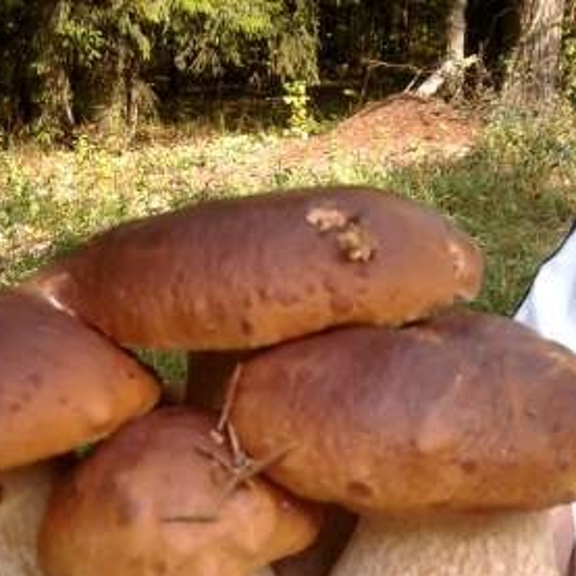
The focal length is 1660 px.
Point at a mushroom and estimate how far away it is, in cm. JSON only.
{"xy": [269, 288], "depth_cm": 43.3}
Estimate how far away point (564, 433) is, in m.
0.444
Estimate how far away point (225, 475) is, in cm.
43.7
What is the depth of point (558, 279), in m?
0.646
